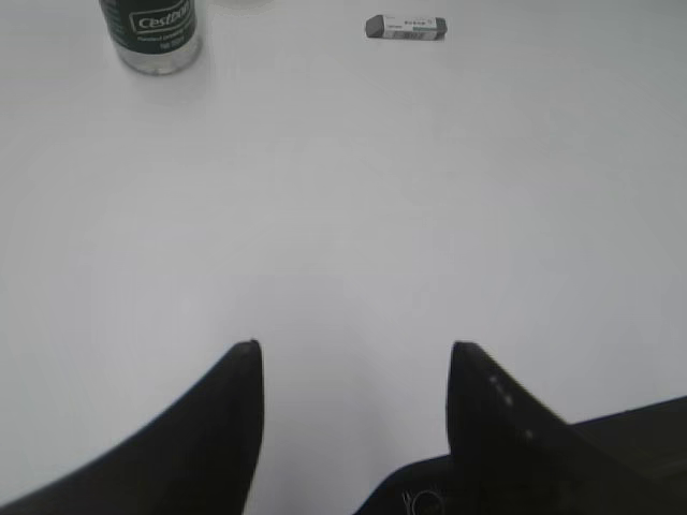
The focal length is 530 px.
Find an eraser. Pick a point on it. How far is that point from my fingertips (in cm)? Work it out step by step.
Where the fingertips would meet: at (353, 377), depth ≈ 12.0 cm
Eraser: at (407, 26), depth ≈ 42.4 cm
Forward = object depth - fingertip depth = 42.4 - 12.0 = 30.4 cm
Right of the fingertips ≈ 4.8 cm
Down from the fingertips ≈ -20.1 cm
Straight-line distance = √(forward² + right² + down²) = √(30.4² + 4.8² + (-20.1)²) = 36.8 cm
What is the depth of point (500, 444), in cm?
8.5
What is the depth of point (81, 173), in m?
0.344
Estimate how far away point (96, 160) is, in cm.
34.9
